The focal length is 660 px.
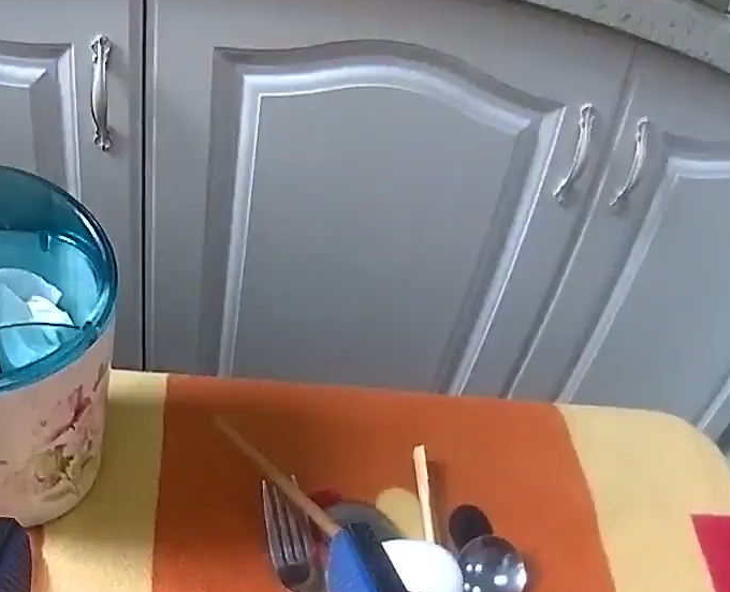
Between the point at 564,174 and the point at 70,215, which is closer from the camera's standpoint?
the point at 70,215

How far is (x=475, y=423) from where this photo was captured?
16.26 inches

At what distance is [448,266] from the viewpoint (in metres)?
0.696

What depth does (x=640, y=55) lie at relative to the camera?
56.9cm

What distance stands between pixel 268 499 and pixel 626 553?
0.720 feet

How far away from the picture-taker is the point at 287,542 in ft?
1.020

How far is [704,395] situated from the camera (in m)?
0.895

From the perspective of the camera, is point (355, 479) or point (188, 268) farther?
point (188, 268)

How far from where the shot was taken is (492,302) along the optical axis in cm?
73.6

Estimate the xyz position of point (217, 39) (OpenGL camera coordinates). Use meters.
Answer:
(-0.112, 0.219, -0.520)

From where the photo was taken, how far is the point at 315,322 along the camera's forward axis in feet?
2.368

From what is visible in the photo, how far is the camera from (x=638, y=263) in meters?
0.727

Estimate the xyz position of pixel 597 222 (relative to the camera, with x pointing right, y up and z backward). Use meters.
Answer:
(0.255, 0.083, -0.686)

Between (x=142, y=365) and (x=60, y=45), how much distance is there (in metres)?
0.383

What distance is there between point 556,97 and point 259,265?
0.342m

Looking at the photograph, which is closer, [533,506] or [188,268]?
[533,506]

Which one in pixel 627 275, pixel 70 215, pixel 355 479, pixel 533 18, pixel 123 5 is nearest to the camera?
pixel 70 215

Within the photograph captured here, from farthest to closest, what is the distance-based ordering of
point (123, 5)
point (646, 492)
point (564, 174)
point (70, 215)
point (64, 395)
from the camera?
point (564, 174) → point (123, 5) → point (646, 492) → point (70, 215) → point (64, 395)

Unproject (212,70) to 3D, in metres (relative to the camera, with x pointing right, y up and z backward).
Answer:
(-0.121, 0.196, -0.536)

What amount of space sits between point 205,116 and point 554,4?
1.065ft

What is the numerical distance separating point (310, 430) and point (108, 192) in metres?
0.348

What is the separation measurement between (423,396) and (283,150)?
0.282 m

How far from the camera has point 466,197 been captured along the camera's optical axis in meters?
0.648
